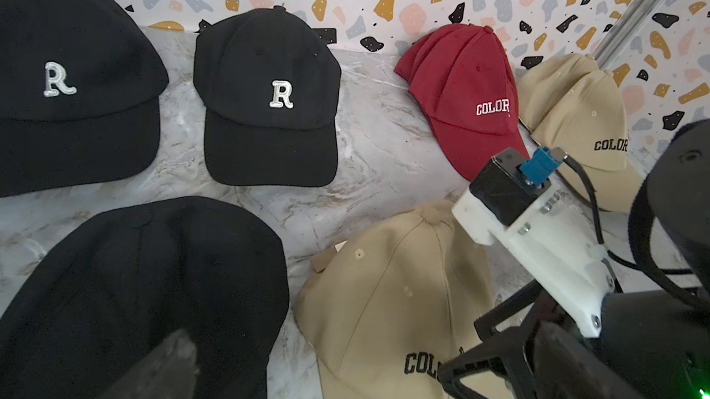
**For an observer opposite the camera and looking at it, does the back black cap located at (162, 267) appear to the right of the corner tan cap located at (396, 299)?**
yes

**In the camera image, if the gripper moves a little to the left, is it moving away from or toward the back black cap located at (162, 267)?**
toward

